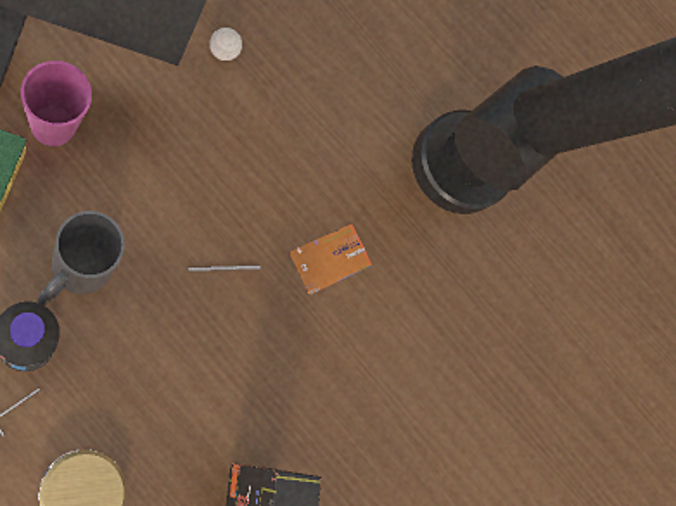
Relative to the camera, the cup @ (56, 101) sits at a depth of 36.9 inches.
The camera sees the can @ (83, 494) at a depth of 33.8 inches.
The spot at pixel (429, 64) has a depth from the camera of 44.3 inches.
The cup @ (56, 101) lies at a distance from the can @ (83, 494) of about 16.3 inches.
Along the camera's viewing axis, the card @ (331, 259) is 40.5 inches out.
